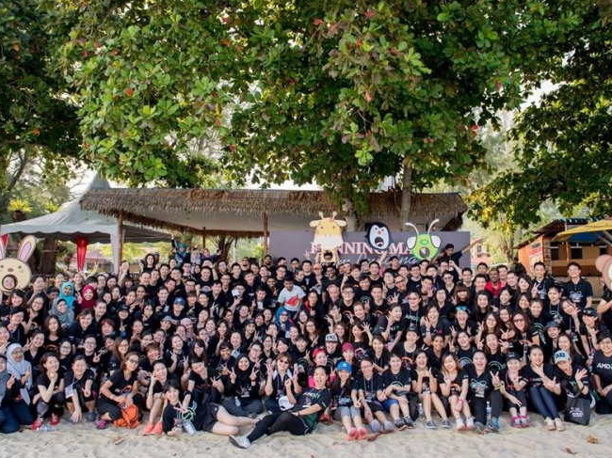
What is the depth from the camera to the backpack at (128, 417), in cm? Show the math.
Opposite edges: (112, 421), (140, 421)
Physical span parallel to the image plane ≈ 31.7 cm
Span in pixels = 140 - 112 = 28 px
Focal length ≈ 550 px
Depth = focal length * physical span / span in pixels = 550 * 31.7 / 28 = 622.7 cm
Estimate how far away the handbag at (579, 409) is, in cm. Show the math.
Opposite edges: (577, 396), (578, 424)
Physical span parallel to the image plane ≈ 30.9 cm
Span in pixels = sqrt((578 - 577)^2 + (424 - 396)^2) = 28 px
Depth = focal length * physical span / span in pixels = 550 * 30.9 / 28 = 607.0 cm
